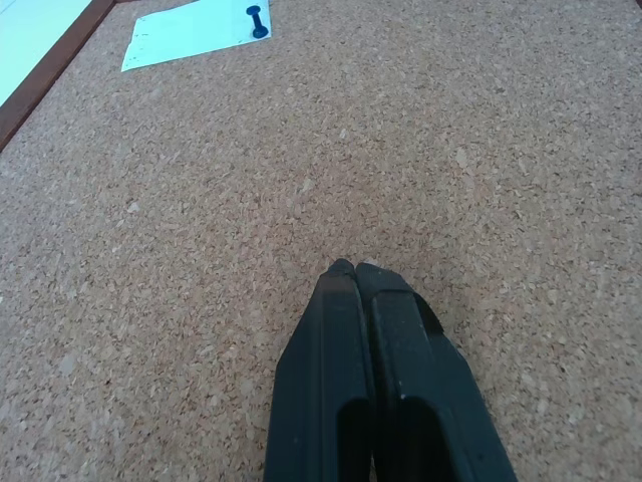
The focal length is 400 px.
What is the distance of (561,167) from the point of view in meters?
0.114

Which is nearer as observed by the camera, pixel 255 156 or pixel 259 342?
pixel 259 342

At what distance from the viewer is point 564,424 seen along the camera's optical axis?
80 millimetres

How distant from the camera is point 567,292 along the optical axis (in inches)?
3.70

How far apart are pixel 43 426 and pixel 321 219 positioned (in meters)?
0.090

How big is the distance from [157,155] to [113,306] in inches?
2.44

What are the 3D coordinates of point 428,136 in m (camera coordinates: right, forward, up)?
(0.035, 0.129, 0.036)

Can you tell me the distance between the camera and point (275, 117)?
0.148 metres

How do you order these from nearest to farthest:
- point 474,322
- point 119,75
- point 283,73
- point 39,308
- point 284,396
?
point 284,396
point 474,322
point 39,308
point 283,73
point 119,75

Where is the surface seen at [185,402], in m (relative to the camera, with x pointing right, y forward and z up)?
(-0.033, 0.095, -0.038)

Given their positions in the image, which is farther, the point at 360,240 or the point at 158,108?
the point at 158,108

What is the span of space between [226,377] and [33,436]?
51mm

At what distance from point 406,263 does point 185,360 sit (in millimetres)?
63

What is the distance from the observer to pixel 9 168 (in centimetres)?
16.1

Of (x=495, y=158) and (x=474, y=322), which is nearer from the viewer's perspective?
(x=474, y=322)

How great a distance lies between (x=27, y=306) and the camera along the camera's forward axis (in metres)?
0.120

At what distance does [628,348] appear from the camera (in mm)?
85

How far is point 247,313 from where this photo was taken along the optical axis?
10.5 centimetres

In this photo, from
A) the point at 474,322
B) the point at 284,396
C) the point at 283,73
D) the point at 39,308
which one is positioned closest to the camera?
the point at 284,396

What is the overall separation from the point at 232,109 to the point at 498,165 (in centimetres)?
10.0

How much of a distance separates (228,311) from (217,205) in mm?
39

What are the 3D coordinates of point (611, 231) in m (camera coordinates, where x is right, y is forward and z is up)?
(0.075, 0.100, 0.003)

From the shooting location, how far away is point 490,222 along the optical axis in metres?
0.108
